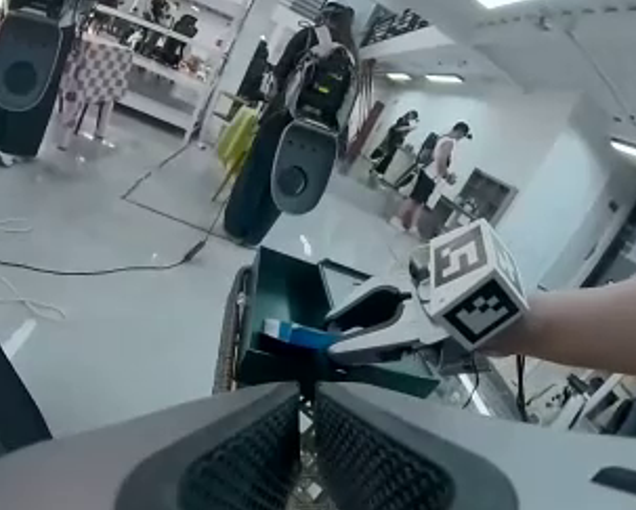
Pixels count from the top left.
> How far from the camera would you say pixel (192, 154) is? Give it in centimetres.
287.2
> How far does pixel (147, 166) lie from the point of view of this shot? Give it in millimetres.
2200
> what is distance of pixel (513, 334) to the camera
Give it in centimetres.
28.0
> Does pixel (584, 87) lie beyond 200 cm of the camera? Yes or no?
yes
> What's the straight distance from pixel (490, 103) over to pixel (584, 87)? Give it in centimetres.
147.7
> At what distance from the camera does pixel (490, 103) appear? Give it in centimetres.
415.5
